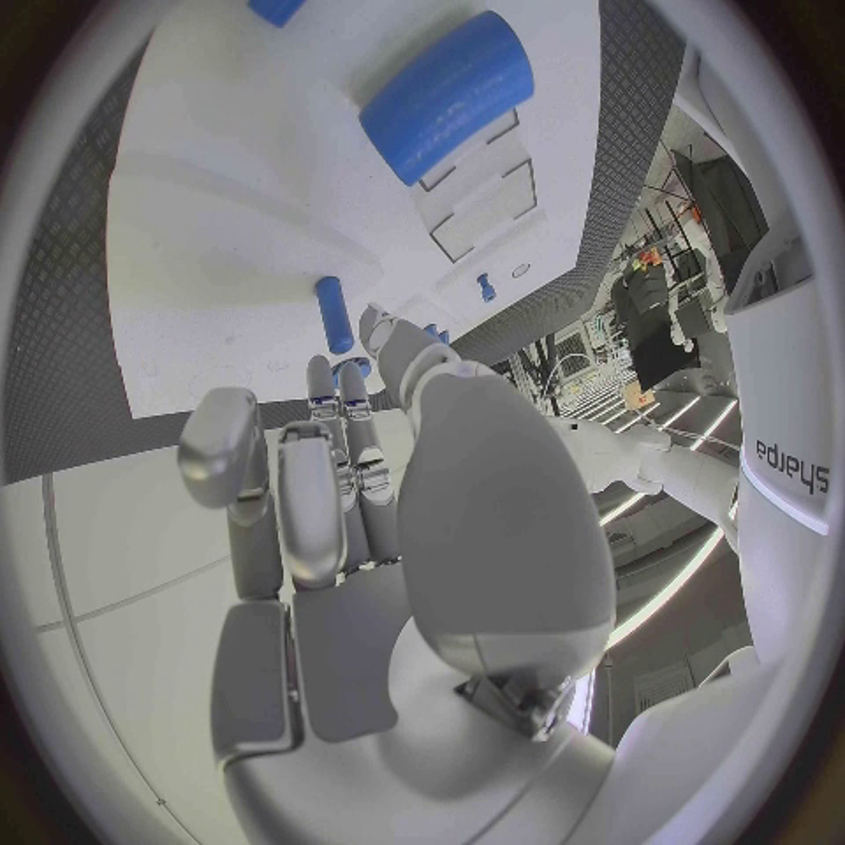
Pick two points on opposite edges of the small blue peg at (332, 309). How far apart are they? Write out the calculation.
True size ≈ 4.5 cm
Edges: (325, 276), (343, 353)
Size in the image = sqrt((343 - 325)^2 + (353 - 276)^2) = 79 px
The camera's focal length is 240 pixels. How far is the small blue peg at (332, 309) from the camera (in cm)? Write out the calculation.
Distance from the camera = focal length * true size / size in the image = 240 * 4.5 / 79 = 13.7 cm
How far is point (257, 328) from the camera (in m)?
0.148
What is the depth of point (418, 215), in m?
0.125
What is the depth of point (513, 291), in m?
0.264
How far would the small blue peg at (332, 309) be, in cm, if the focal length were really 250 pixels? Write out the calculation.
Distance from the camera = focal length * true size / size in the image = 250 * 4.5 / 79 = 14.2 cm
